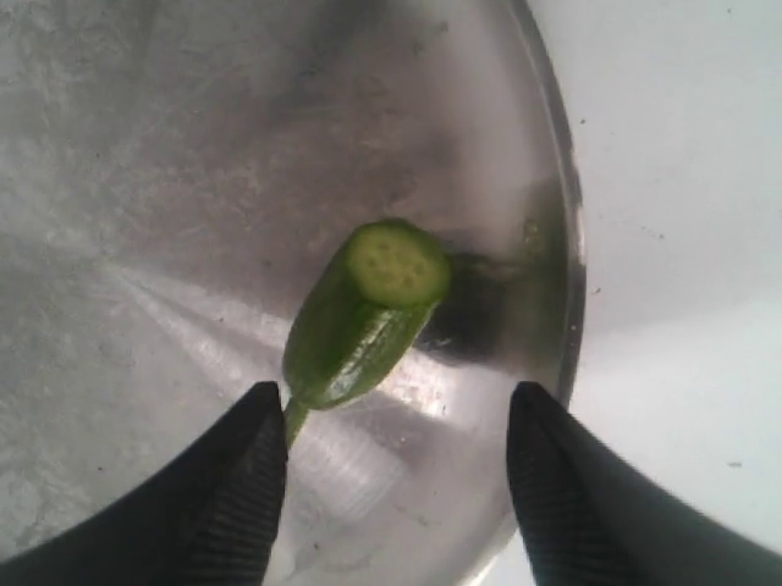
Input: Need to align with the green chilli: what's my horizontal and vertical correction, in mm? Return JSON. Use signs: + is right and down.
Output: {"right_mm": -6, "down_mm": -14}
